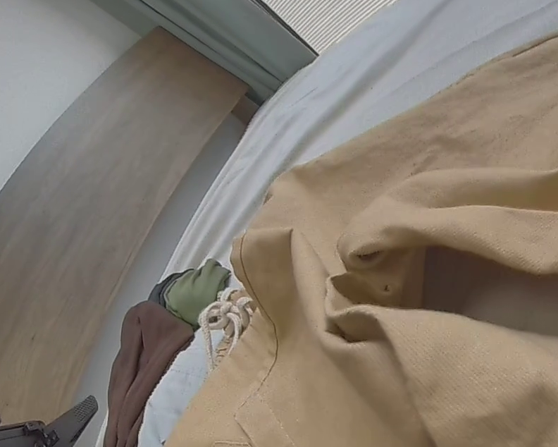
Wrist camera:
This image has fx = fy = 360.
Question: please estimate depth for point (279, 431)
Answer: Point (279, 431) lies at roughly 17.7 cm from the camera.

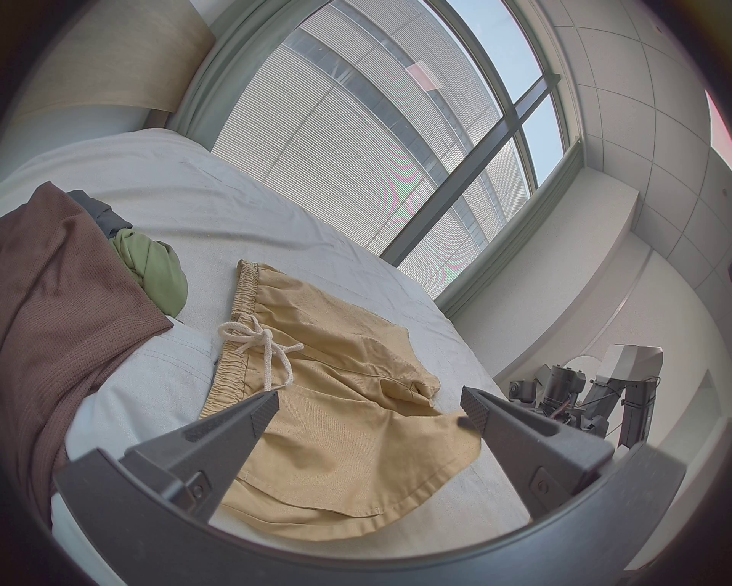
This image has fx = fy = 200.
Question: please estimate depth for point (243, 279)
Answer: Point (243, 279) lies at roughly 26.6 cm from the camera.

